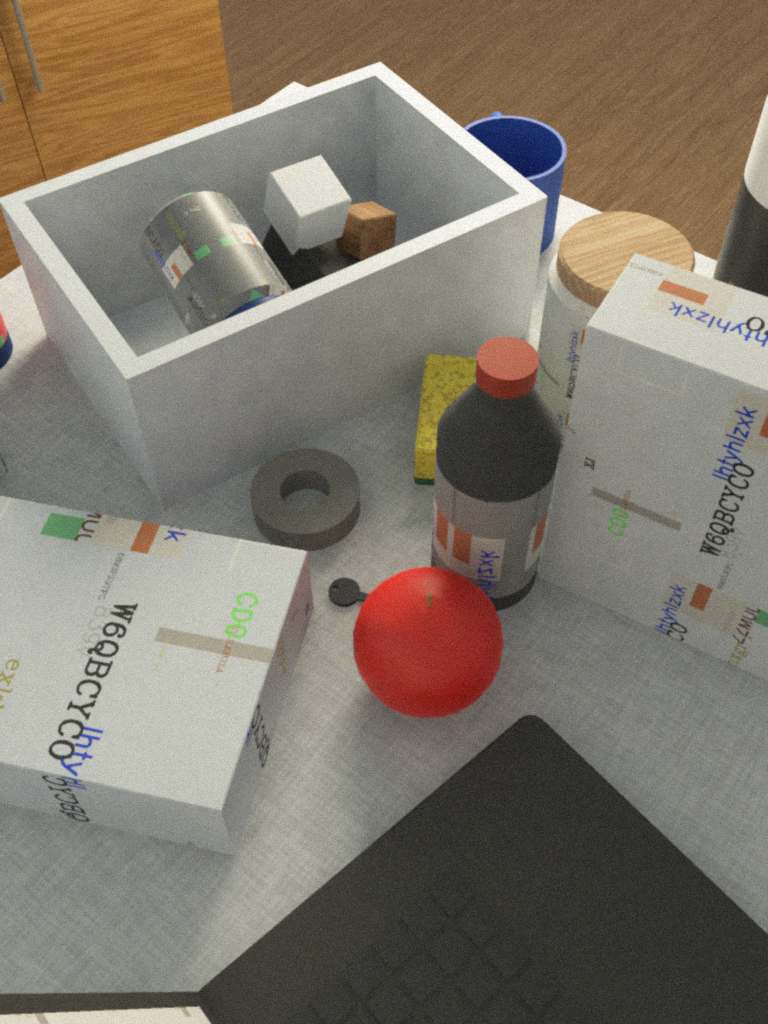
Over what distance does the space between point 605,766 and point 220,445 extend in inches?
12.01

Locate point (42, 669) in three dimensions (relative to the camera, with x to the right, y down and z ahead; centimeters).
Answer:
(-17.7, 8.1, 54.1)

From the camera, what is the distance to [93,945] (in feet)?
1.692

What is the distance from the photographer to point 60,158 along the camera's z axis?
1.792 metres

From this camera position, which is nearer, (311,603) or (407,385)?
(311,603)

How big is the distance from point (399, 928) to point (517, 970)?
0.193 feet

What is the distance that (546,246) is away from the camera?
0.836m

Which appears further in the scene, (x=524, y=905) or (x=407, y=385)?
(x=407, y=385)

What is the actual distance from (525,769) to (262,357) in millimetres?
286

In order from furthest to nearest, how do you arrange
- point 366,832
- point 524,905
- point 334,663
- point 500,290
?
1. point 500,290
2. point 334,663
3. point 366,832
4. point 524,905

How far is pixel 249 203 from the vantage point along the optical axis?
2.595ft

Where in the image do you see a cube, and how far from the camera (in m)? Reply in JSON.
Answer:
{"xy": [306, 204], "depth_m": 0.693}

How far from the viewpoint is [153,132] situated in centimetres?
183.9

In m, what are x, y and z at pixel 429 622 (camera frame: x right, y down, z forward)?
(0.023, 0.057, 0.539)

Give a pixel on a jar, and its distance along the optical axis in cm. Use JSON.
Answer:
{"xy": [208, 260], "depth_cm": 64.5}

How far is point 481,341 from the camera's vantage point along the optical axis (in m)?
0.752

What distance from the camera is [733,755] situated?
0.573 meters

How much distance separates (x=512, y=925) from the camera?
50.8 cm

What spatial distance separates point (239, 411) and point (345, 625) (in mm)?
150
